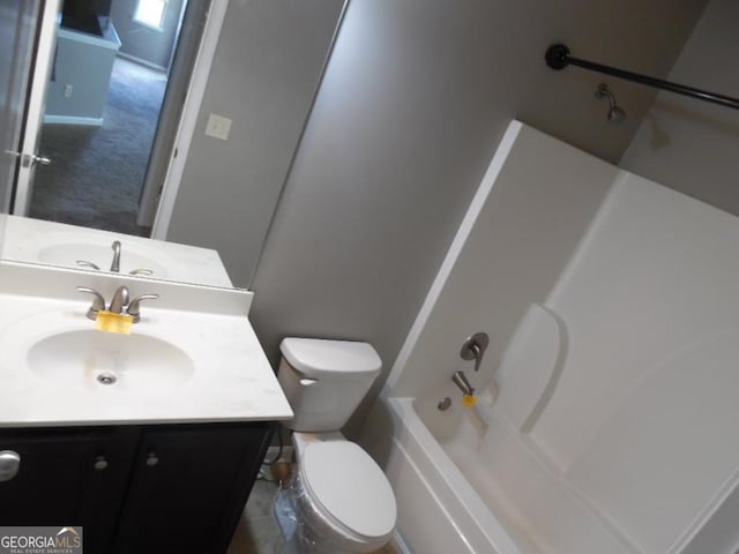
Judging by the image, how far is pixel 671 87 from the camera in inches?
63.1

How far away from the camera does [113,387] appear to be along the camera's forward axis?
1223 millimetres

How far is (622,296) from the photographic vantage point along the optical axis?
2.08 metres

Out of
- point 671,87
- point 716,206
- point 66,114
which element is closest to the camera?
point 66,114

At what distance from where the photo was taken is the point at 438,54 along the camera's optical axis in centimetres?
156

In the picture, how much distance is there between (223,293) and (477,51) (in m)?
1.19

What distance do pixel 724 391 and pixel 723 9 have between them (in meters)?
1.55

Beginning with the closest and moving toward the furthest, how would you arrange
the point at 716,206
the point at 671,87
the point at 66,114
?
1. the point at 66,114
2. the point at 671,87
3. the point at 716,206

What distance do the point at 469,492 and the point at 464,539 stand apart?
0.16 meters

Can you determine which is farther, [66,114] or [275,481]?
[275,481]

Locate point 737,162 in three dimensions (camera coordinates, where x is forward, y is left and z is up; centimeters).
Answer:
(185, -144, 45)

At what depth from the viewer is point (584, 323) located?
2.19 meters

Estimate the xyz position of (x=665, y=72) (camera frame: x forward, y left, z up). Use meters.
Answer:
(2.08, -1.31, 0.90)

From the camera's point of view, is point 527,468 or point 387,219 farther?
point 527,468

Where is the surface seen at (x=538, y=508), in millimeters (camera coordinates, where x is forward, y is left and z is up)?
(2096, -752, -1029)

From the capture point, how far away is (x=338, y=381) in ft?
5.65

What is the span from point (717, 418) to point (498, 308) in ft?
2.92

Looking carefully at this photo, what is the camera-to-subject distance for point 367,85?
1.51m

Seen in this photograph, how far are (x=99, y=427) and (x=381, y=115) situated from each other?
1.20m

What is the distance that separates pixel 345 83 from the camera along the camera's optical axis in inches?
58.2

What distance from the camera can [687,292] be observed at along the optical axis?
1880 millimetres

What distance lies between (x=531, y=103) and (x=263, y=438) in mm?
1511

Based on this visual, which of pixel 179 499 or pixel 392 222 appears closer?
pixel 179 499
